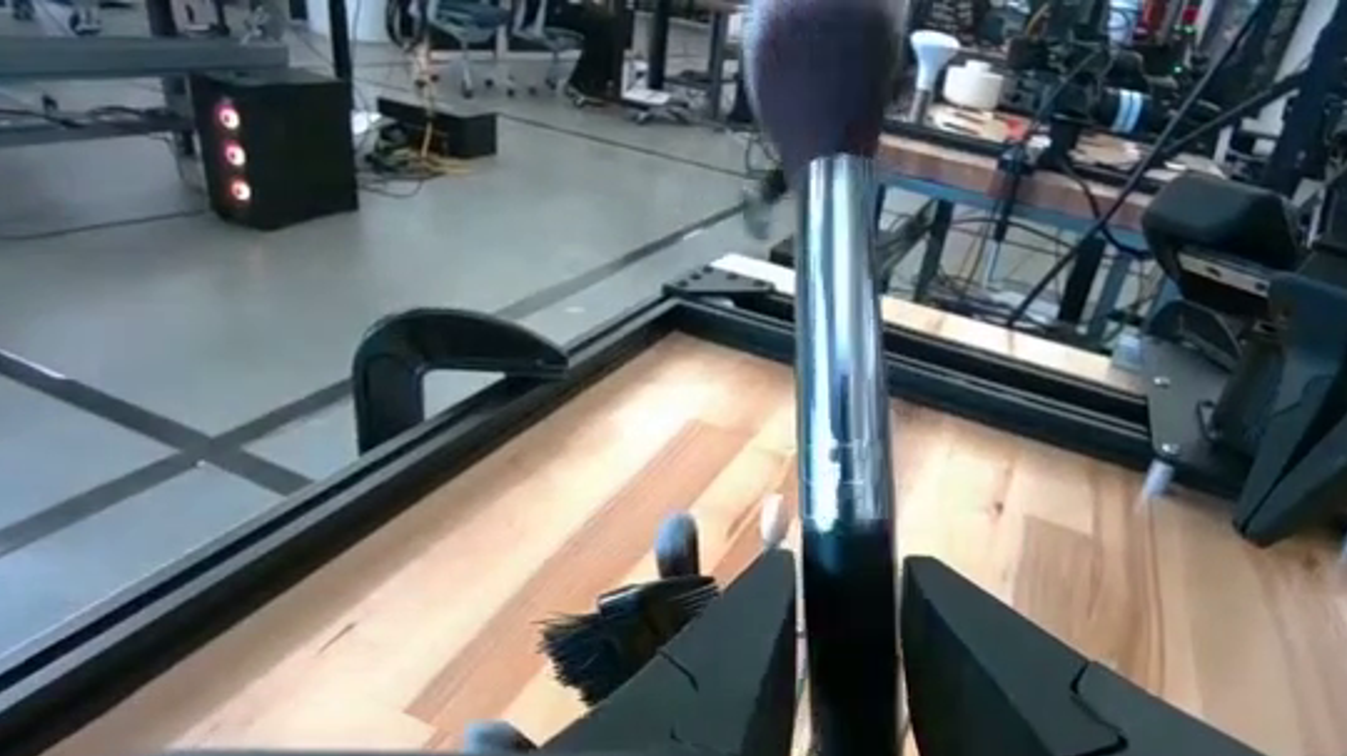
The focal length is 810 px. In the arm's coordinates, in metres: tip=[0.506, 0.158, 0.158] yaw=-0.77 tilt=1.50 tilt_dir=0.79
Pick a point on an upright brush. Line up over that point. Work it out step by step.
Upright brush: pixel (831, 375)
Going straight down, the gripper lands at: (863, 597)
Gap right in the image ≈ -0.009 m
Gap up in the image ≈ 0.005 m
Image right, in the arm's axes = (cos(yaw), sin(yaw)) = (cos(-0.77), sin(-0.77)) = (0.718, -0.696)
Image up, in the arm's axes = (-sin(yaw), cos(yaw)) = (0.696, 0.718)
Move = gap right × image right + gap up × image up = -0.009 × (0.718, -0.696) + 0.005 × (0.696, 0.718) = (-0.003, 0.010) m
Target = tip + move = (0.506, 0.158) + (-0.003, 0.010) = (0.503, 0.168) m
Length of the move = √((-0.003)² + 0.010²) = 0.010 m
Lined up before moving (within 0.02 m)? 0.010 < 0.02, so yes
